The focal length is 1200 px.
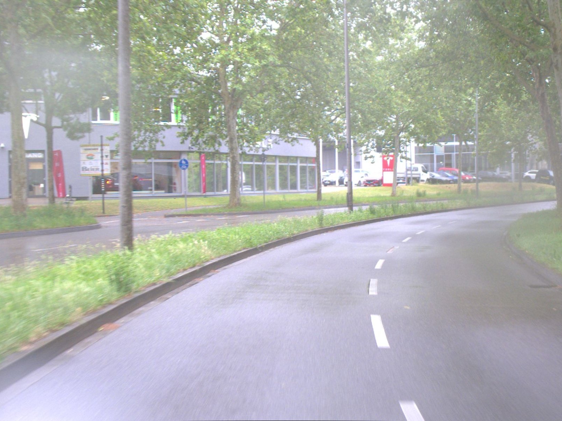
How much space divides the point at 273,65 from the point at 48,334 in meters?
48.9

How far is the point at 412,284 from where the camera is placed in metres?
20.0

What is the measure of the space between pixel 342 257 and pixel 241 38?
133ft

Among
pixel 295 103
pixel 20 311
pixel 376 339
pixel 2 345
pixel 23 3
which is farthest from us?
pixel 295 103

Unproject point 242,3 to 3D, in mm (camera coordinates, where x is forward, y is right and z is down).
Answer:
(58896, -1858, -10076)

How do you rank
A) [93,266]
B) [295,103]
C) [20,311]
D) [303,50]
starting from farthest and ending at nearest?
[295,103], [303,50], [93,266], [20,311]

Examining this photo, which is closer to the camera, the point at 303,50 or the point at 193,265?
the point at 193,265

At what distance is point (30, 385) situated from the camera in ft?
30.9

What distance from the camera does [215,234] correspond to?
2688 centimetres

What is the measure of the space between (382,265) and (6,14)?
1889cm

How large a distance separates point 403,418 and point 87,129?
187 feet

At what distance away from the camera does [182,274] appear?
60.1 feet

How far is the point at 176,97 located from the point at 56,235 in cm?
3048

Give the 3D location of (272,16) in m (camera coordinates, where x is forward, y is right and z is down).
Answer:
(69.51, -0.50, -11.14)

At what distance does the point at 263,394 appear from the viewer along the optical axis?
30.3 feet

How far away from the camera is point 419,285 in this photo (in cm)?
2020

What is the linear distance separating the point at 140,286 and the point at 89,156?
61.8m

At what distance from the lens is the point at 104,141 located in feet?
250

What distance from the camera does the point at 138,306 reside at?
1460 centimetres

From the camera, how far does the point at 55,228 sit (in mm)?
37789

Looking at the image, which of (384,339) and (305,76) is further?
(305,76)

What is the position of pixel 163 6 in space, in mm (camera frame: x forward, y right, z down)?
(42944, -4213, -7263)

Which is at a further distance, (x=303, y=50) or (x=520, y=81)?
(x=303, y=50)
